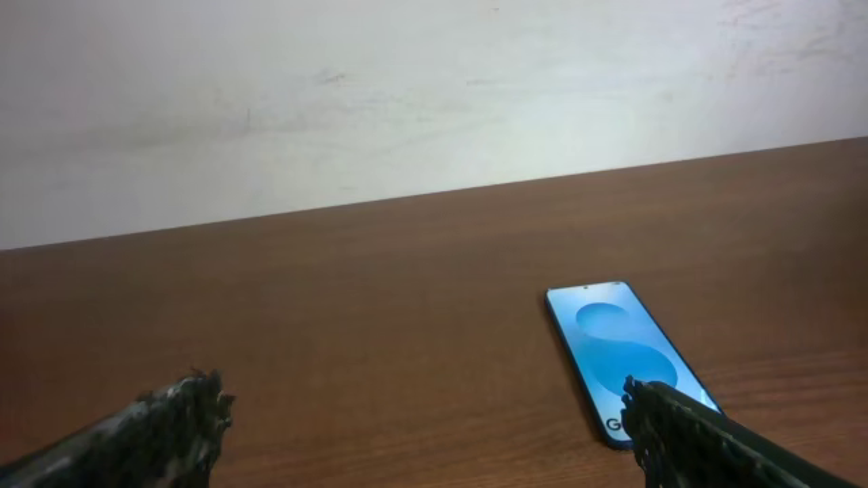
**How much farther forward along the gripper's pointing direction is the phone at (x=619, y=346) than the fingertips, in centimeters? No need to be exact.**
19 cm

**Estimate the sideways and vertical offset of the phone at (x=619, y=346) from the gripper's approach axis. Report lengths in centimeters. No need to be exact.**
14 cm to the right; 14 cm down

